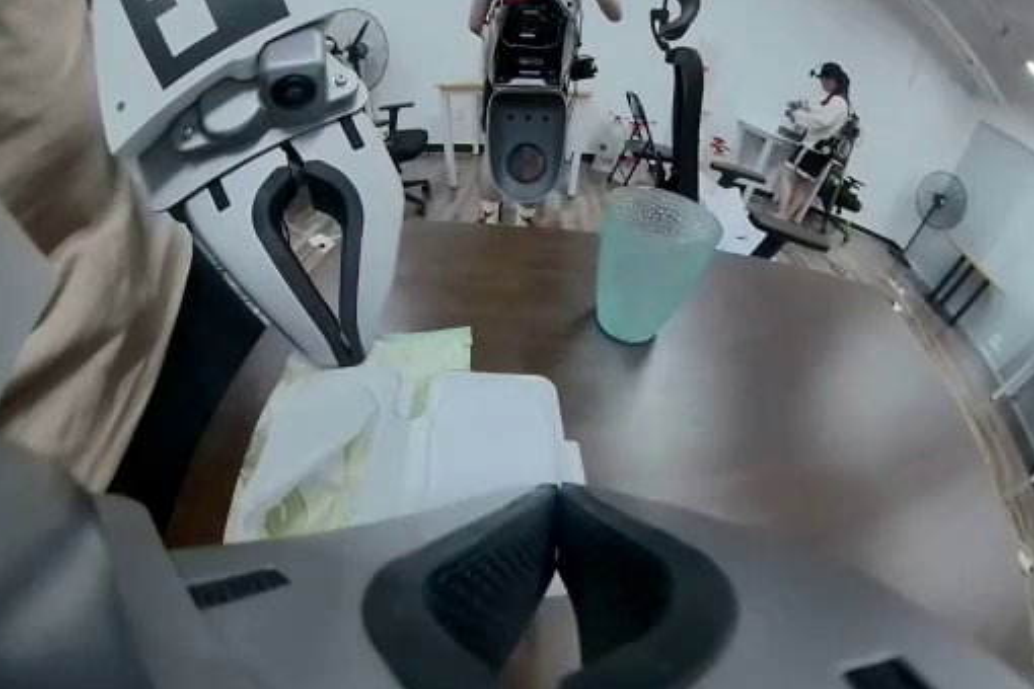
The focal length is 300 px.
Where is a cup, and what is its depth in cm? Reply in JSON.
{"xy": [657, 238], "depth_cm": 16.3}
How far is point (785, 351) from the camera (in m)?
0.25
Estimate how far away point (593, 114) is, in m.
2.41
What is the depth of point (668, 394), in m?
0.21
